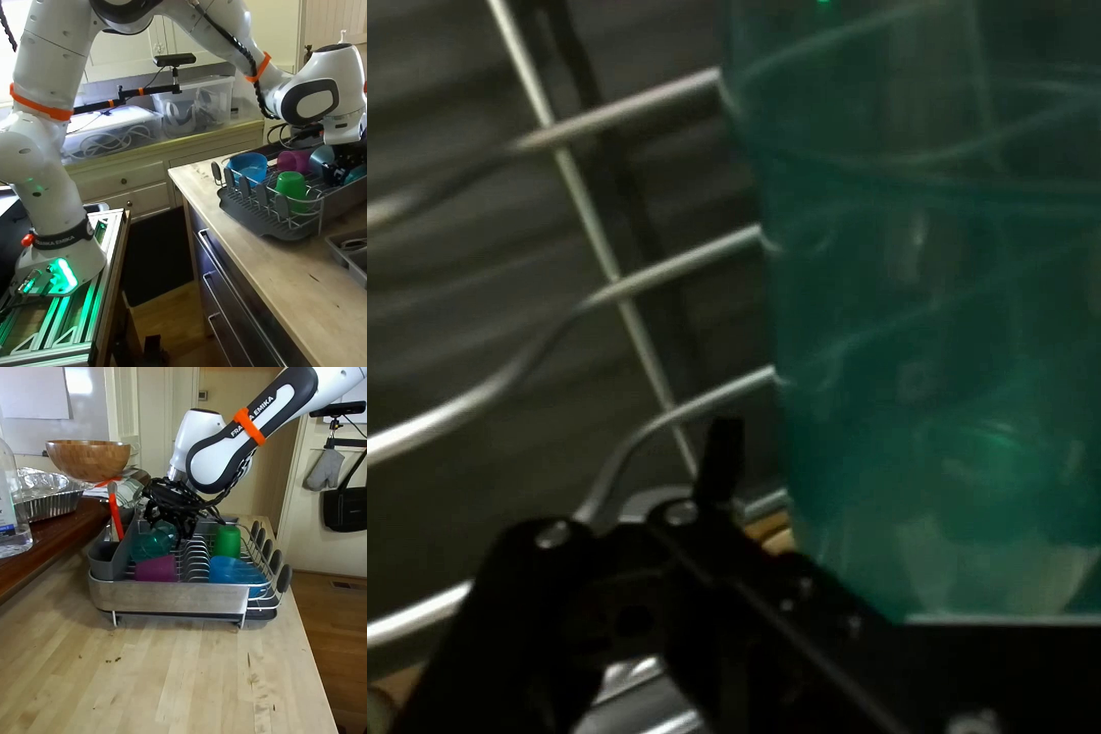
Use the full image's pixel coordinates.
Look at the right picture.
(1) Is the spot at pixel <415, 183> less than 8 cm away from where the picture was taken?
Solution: no
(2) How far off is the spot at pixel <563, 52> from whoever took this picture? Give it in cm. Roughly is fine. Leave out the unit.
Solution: 15
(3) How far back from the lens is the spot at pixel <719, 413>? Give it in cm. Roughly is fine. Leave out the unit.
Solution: 17
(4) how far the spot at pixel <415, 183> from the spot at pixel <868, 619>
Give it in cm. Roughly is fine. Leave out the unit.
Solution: 12
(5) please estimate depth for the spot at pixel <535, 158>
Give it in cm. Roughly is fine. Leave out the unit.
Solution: 15
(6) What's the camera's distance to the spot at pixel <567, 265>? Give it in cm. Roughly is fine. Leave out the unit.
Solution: 16
